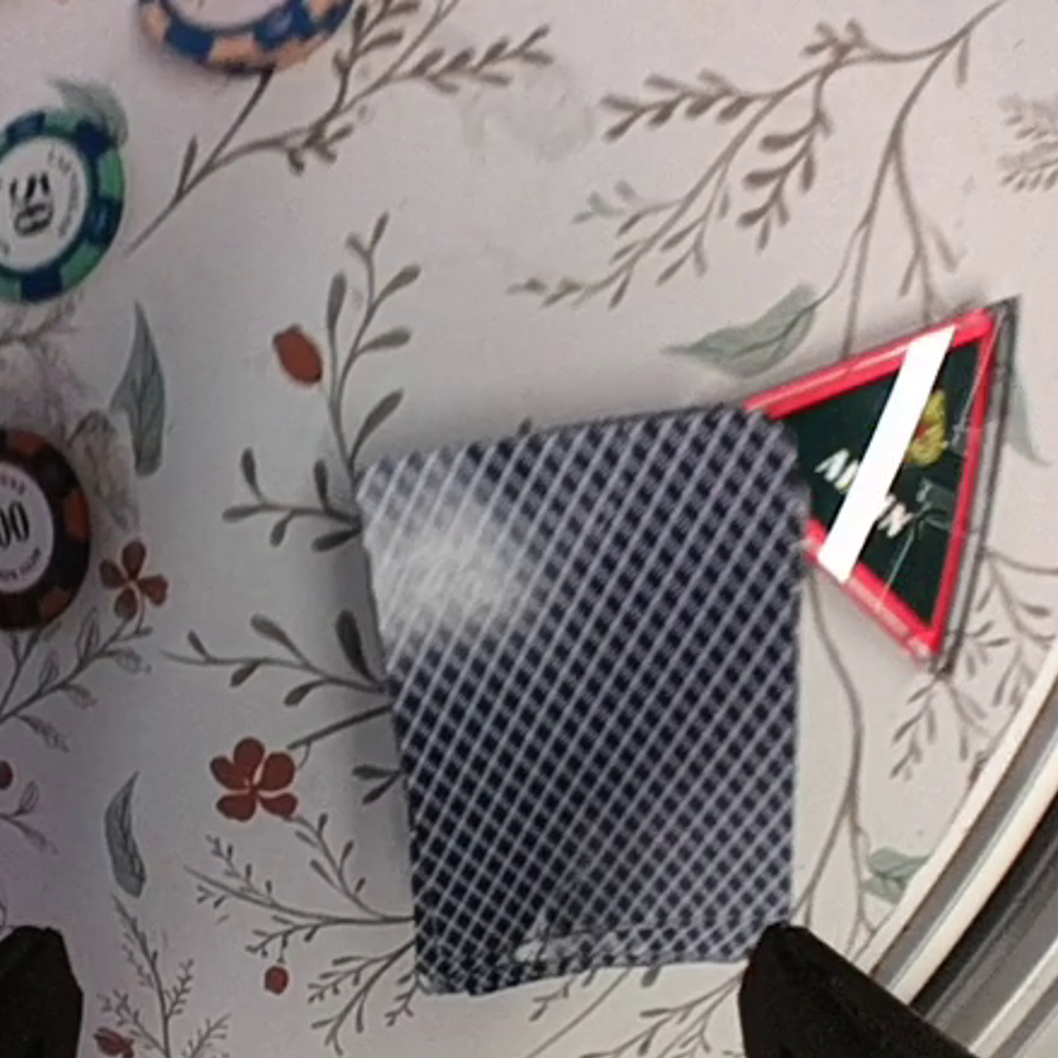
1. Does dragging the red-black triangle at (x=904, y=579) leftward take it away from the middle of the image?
No
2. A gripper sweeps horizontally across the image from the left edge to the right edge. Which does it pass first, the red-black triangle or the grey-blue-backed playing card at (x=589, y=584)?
The grey-blue-backed playing card
